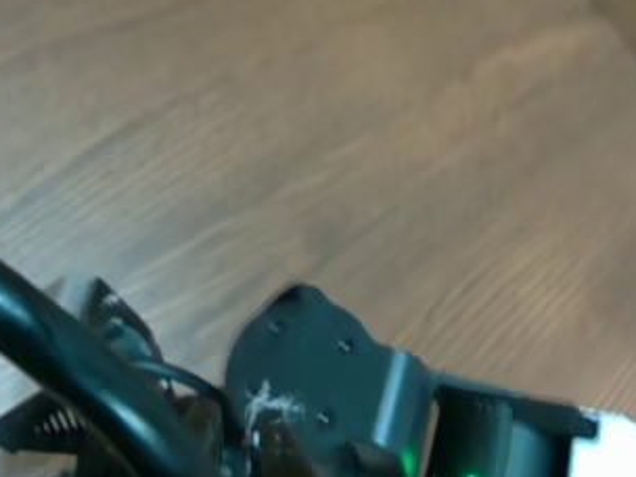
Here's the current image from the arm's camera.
### Which is closest to the camera between the point at (x=262, y=82) and the point at (x=346, y=346)?
1: the point at (x=262, y=82)
2: the point at (x=346, y=346)
2

### So how far away from us is the point at (x=178, y=130) in this picture?
1: 0.60 m
2: 0.40 m
1

### Could you estimate how far the point at (x=235, y=162) is from the camera?
1: 1.01 m
2: 0.61 m
2

### Compute the depth of the point at (x=373, y=436) in camera coordinates.
1: 0.12 m
2: 0.17 m
3: 0.08 m
4: 0.24 m
4

### distance from camera to the point at (x=597, y=178)?
1: 0.16 m
2: 0.79 m
3: 0.46 m
4: 0.27 m
2

